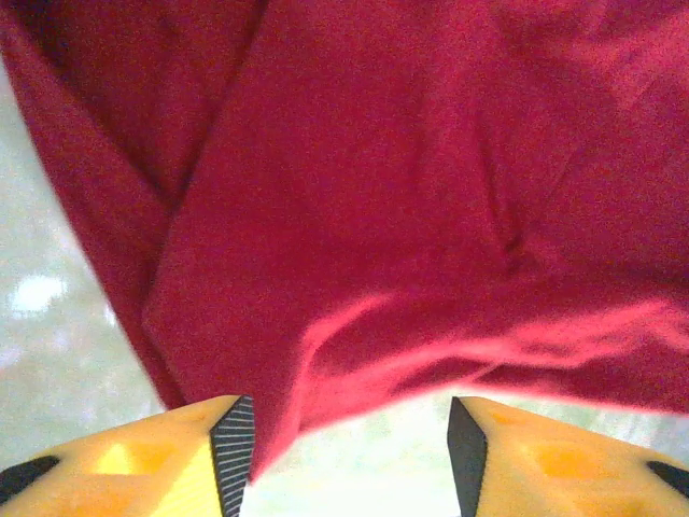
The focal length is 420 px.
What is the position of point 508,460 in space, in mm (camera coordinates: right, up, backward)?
(25, -31, -64)

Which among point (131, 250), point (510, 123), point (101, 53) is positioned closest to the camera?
point (101, 53)

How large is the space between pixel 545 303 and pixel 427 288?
8.3 cm

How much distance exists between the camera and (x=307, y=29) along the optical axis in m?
0.18

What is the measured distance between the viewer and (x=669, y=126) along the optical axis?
0.26 metres

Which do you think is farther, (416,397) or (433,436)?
(433,436)

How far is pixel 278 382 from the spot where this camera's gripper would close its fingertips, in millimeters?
97

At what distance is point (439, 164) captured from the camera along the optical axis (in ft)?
0.73

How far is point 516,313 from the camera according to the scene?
24.9 cm

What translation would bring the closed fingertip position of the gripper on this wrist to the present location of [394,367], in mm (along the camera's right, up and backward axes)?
(26, -28, -130)

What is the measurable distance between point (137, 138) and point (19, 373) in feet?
0.40

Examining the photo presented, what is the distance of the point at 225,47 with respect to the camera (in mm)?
176

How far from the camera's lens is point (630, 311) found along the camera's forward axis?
277 millimetres

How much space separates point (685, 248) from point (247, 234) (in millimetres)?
302

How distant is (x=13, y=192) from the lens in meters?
0.17

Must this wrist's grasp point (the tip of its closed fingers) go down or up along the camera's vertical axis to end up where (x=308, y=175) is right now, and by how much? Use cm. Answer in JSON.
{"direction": "up", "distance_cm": 7.0}

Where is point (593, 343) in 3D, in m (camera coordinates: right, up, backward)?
(0.171, -0.058, -0.288)

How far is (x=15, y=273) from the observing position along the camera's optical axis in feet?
0.58

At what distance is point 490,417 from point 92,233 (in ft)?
0.57

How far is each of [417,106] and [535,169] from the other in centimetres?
8.4

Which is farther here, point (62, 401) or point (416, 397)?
point (416, 397)

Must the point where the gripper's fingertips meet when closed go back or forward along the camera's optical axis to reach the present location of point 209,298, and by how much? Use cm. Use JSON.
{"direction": "forward", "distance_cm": 9.3}

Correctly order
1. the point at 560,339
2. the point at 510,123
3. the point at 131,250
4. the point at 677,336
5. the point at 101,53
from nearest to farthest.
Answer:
the point at 101,53 → the point at 131,250 → the point at 510,123 → the point at 560,339 → the point at 677,336

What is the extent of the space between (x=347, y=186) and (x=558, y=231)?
0.14m

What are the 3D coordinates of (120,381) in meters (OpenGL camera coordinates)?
(-0.111, -0.061, -0.208)

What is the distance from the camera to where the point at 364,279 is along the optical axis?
0.21 meters

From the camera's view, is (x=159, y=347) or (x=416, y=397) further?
(x=416, y=397)
